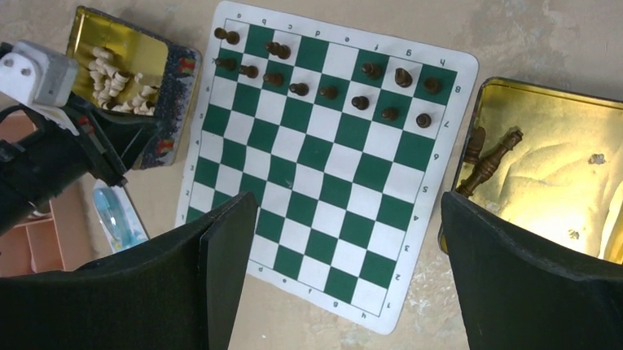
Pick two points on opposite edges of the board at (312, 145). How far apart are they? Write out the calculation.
Physical size ~ 33.2 cm
Opposite edges: (269, 282), (350, 29)
Apparent size = sqrt((350 - 269)**2 + (282 - 29)**2) = 266 px
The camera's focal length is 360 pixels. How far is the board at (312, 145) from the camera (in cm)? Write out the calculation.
Distance from the camera = focal length * physical size / apparent size = 360 * 33.2 / 266 = 44.9 cm
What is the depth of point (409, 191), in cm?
39.3
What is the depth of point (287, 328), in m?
0.464
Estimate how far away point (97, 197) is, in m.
0.527
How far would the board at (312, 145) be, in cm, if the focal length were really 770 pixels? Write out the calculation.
Distance from the camera = focal length * physical size / apparent size = 770 * 33.2 / 266 = 96.1 cm
